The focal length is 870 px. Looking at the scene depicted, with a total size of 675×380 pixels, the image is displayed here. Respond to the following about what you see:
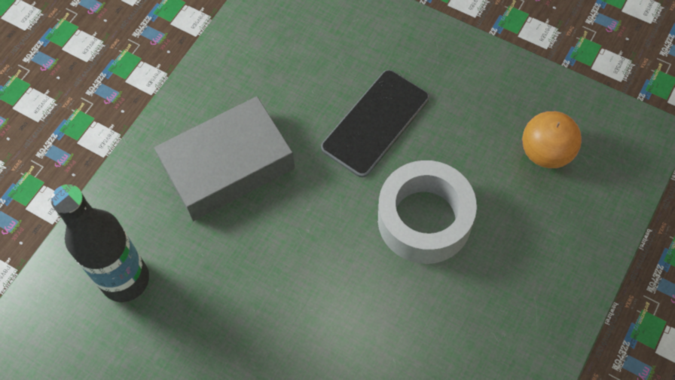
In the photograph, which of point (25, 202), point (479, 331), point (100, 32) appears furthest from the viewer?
point (100, 32)

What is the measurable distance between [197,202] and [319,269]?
0.547 ft

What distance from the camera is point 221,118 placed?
1.087m

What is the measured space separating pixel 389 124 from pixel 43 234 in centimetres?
96.8

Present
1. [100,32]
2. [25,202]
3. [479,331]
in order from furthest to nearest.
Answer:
[100,32] > [25,202] > [479,331]

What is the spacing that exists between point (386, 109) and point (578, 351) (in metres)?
0.382

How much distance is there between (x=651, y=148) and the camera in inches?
43.59

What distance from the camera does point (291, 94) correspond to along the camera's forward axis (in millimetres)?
1152

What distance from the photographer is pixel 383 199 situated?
1.032 meters

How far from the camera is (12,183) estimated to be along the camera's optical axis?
1.845 metres

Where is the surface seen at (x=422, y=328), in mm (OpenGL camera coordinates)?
(99, -161, -1014)

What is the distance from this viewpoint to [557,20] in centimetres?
199.3

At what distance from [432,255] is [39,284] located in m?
0.472

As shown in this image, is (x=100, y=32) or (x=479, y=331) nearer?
(x=479, y=331)

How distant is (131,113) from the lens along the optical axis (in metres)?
1.912

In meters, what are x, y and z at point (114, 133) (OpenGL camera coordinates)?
(-0.485, 0.122, -1.891)

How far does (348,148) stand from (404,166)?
0.091 meters

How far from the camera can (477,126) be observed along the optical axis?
3.695 feet

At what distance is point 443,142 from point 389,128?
71mm

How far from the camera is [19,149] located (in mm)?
1879

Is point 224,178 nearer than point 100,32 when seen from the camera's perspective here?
Yes

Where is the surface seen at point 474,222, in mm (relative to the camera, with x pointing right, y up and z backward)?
(169, -40, -1069)
